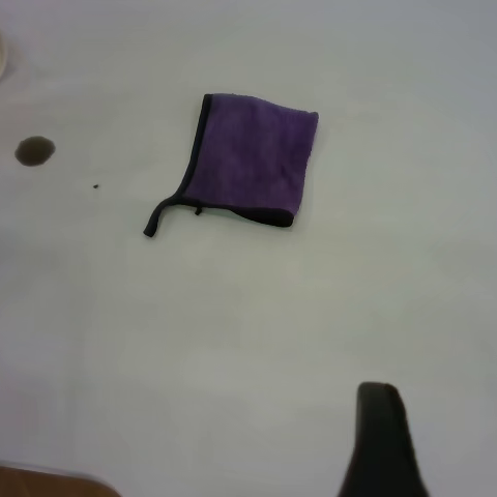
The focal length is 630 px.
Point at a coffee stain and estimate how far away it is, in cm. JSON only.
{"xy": [34, 151], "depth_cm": 58.7}
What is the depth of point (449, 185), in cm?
58.1
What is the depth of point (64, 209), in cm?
55.5
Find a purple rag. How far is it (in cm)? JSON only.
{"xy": [254, 157], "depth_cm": 57.3}
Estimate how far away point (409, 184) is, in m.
0.580
